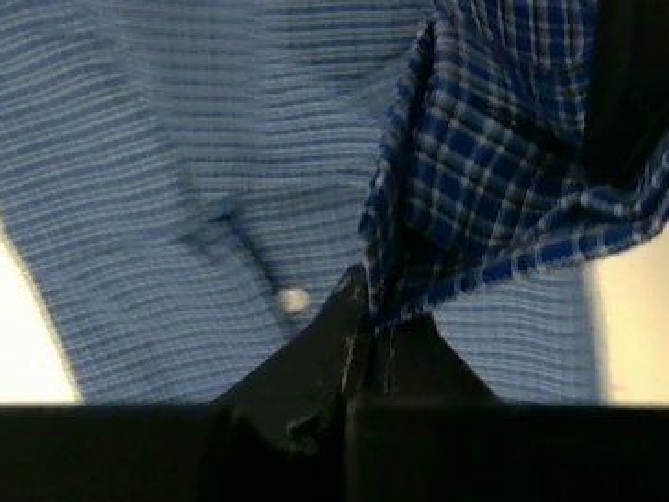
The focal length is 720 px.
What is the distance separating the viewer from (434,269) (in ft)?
0.42

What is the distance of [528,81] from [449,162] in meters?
0.02

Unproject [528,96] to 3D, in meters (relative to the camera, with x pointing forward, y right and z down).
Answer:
(0.129, 0.036, -0.028)

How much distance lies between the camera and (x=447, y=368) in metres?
0.09

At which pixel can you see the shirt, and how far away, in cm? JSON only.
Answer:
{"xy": [157, 35], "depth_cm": 33.9}

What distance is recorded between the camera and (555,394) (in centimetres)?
37.1

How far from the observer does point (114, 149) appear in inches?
14.50

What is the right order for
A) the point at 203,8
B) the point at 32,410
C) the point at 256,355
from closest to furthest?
the point at 32,410
the point at 203,8
the point at 256,355

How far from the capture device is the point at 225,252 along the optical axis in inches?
14.75

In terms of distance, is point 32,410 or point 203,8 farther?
point 203,8

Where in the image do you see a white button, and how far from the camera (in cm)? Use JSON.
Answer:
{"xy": [293, 300], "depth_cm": 39.5}

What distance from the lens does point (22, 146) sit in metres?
0.38

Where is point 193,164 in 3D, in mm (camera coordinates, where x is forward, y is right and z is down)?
(361, -68, -43)

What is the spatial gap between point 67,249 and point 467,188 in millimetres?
315

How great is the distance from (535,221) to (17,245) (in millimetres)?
340

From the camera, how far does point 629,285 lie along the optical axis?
1.170 ft

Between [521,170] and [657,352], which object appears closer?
[521,170]

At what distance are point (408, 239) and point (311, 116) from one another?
21.6 cm

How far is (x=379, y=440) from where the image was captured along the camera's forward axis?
3.4 centimetres
